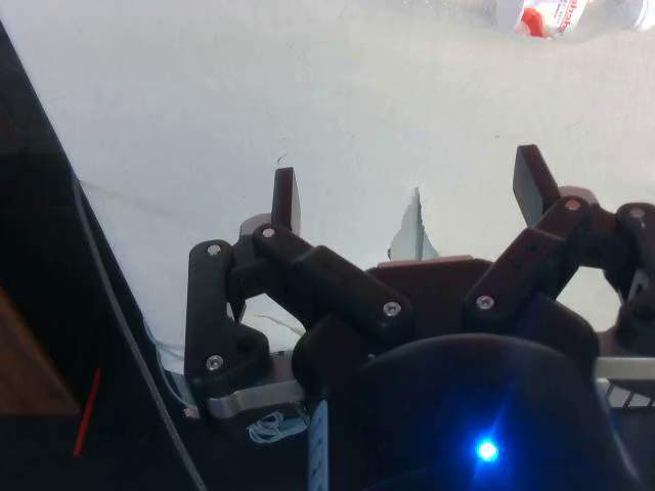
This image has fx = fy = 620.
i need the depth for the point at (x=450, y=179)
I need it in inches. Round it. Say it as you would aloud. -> twenty-seven inches
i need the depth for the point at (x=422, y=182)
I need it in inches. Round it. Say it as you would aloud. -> twenty-seven inches
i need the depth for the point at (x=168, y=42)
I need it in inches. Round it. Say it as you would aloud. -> twenty-two inches
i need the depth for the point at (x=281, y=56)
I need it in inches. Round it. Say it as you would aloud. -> twenty-three inches
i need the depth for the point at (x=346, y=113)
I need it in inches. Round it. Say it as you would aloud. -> twenty-five inches
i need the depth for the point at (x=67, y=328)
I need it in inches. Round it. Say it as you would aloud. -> fifty inches
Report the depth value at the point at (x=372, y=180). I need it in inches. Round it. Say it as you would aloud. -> twenty-seven inches
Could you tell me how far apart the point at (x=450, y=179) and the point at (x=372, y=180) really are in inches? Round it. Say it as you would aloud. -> three inches
